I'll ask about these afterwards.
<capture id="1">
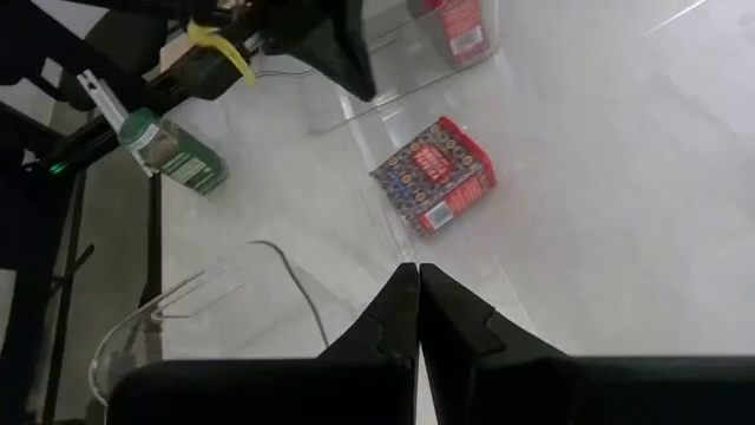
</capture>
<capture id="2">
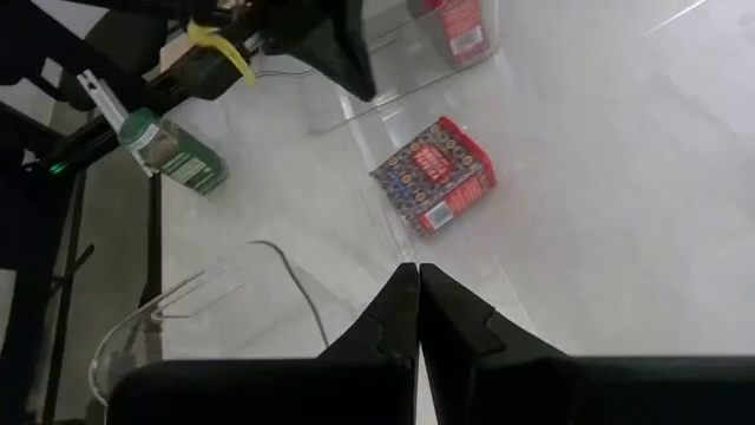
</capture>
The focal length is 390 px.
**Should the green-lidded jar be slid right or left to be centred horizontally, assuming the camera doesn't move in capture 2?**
right

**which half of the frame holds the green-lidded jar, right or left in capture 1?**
left

